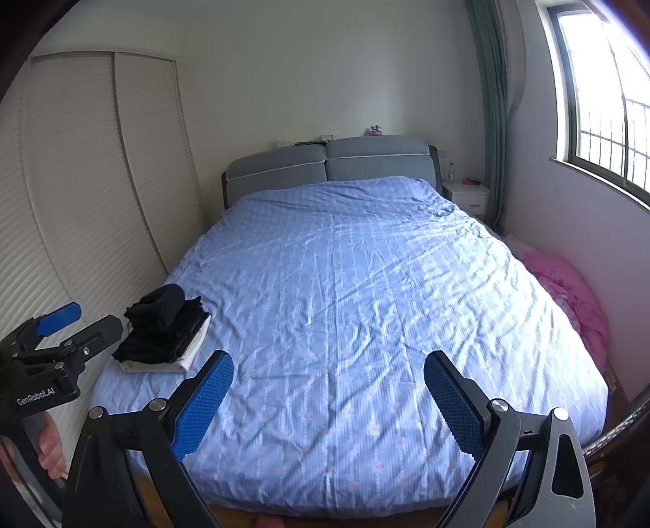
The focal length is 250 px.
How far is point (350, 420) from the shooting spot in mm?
488

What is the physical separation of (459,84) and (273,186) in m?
2.051

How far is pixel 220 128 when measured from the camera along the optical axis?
1.971m

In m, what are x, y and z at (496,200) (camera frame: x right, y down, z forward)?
(1.573, -0.738, 1.860)

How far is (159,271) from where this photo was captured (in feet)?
5.742

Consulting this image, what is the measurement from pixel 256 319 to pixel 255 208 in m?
1.152

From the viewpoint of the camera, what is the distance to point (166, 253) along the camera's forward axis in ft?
6.080

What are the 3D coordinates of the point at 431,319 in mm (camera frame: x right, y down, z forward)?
(306, 123, 692)

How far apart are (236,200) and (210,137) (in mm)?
832

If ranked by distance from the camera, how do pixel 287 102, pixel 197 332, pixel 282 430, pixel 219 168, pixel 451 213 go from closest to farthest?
pixel 282 430
pixel 197 332
pixel 451 213
pixel 287 102
pixel 219 168

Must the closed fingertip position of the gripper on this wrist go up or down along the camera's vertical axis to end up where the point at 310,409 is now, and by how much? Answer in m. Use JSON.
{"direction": "down", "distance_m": 0.268}

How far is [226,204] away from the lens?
2097mm

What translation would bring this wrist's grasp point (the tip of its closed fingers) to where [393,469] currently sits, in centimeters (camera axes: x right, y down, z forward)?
(13.3, 35.8, 26.2)

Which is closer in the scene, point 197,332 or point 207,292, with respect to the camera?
point 197,332

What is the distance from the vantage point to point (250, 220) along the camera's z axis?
1559mm

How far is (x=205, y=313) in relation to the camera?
779mm

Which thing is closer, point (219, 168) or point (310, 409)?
point (310, 409)

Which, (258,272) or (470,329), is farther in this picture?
(258,272)

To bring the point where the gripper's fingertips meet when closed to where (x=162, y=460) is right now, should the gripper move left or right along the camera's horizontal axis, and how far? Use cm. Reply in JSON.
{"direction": "left", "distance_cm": 4.7}

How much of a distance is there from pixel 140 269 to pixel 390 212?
1.851 meters

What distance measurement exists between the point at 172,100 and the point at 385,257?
8.354 feet

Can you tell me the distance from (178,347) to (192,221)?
2059 mm

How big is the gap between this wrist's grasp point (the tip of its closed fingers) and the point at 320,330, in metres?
0.600

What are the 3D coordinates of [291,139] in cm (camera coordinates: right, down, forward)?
(-35.6, -131.4, 206.7)

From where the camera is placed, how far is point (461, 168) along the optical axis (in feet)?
6.869

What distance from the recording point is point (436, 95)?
1.701 meters

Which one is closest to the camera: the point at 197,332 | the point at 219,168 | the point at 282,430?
the point at 282,430
